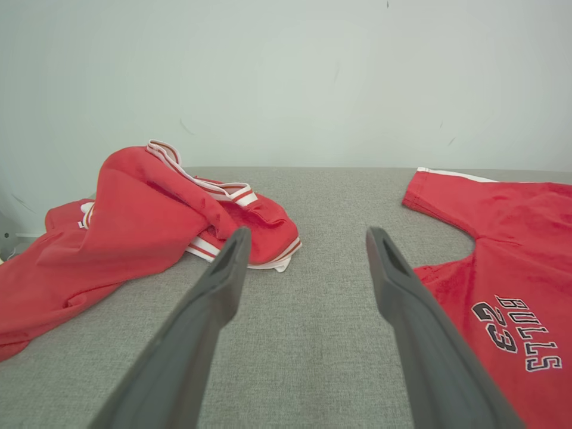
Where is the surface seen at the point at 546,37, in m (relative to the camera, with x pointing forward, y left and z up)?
(0.484, -0.486, 0.331)

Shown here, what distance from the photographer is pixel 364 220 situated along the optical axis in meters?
0.318

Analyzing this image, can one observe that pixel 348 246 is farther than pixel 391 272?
Yes

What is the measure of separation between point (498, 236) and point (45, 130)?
2.700 feet

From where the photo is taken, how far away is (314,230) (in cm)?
30.4

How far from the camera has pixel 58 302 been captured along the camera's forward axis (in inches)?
9.26

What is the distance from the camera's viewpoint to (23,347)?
0.220 m

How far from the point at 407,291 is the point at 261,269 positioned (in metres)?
0.193

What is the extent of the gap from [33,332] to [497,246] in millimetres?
396

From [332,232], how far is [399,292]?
0.225 m

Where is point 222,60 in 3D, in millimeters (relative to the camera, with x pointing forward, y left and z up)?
(537, 118, 286)

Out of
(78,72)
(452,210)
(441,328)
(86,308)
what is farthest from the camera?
(78,72)

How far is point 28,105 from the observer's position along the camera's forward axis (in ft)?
1.948

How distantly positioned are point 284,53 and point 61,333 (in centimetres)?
51.7

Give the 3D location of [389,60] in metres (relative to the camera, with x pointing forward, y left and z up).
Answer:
(0.522, -0.192, 0.288)

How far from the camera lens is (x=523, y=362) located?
187 millimetres

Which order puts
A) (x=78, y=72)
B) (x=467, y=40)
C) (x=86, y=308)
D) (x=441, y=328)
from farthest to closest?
(x=78, y=72) > (x=467, y=40) > (x=86, y=308) > (x=441, y=328)

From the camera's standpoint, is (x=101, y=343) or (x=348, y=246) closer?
(x=101, y=343)

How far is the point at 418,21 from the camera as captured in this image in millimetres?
486

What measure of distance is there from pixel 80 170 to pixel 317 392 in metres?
0.716

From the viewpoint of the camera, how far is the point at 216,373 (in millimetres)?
198

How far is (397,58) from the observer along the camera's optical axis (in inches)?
20.45

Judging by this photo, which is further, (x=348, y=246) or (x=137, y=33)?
(x=137, y=33)
